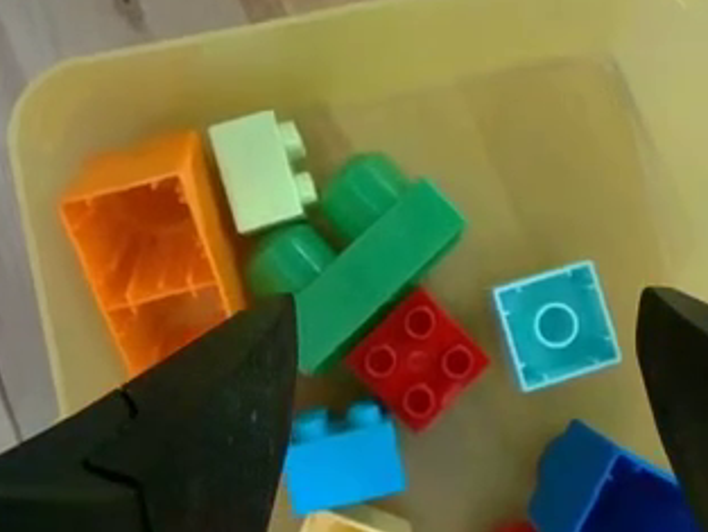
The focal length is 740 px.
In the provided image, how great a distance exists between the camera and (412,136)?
0.244 meters

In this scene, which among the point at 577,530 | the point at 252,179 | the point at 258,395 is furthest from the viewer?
the point at 252,179

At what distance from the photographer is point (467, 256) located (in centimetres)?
24.3

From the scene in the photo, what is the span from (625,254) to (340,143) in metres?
0.102

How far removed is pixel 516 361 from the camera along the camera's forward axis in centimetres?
21.6

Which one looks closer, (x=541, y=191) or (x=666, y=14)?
(x=666, y=14)

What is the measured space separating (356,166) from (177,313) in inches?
2.60

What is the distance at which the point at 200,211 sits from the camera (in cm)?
19.0

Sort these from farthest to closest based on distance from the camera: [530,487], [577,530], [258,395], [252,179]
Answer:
1. [530,487]
2. [252,179]
3. [577,530]
4. [258,395]

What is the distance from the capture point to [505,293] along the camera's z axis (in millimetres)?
219

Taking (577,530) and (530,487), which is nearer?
(577,530)

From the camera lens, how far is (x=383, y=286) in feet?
0.688

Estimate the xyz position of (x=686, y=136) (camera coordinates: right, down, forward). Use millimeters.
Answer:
(114, -44, 241)

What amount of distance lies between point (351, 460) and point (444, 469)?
0.045 meters

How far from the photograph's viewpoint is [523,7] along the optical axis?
202 mm

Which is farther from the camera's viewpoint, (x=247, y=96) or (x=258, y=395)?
(x=247, y=96)

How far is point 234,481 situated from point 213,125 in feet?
0.482

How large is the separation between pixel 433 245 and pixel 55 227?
0.098 metres

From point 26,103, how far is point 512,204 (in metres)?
0.147

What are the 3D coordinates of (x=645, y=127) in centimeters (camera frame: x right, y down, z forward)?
(10.0, -4.7, 24.2)

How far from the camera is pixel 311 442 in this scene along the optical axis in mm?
209

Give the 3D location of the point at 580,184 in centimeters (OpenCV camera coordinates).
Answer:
(7.6, -2.7, 24.3)

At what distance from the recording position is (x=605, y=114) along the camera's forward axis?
9.55 inches
